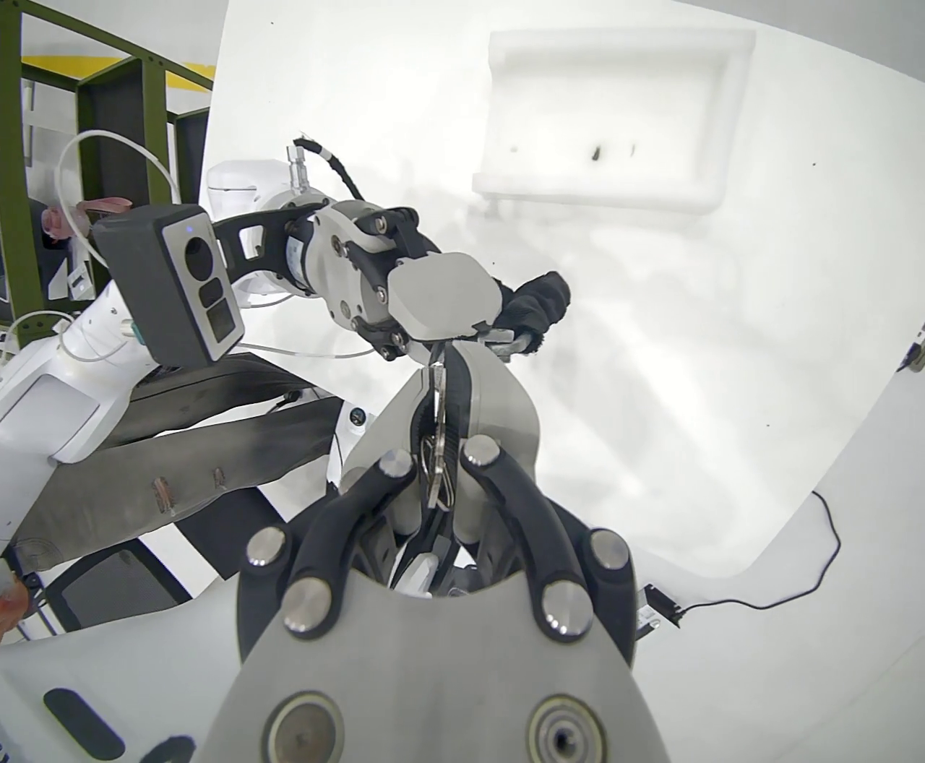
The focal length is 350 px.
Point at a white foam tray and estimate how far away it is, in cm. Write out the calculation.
Position in the image: (613, 122)
Endpoints: (489, 102), (735, 123)
Apparent size = sqrt((735 - 489)^2 + (123 - 102)^2) = 247 px
Actual size ≈ 26.4 cm
Depth = focal length * actual size / apparent size = 350 * 26.4 / 247 = 37.4 cm
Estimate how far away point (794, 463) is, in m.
0.37
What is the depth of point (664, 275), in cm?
37.8
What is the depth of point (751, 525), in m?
0.40
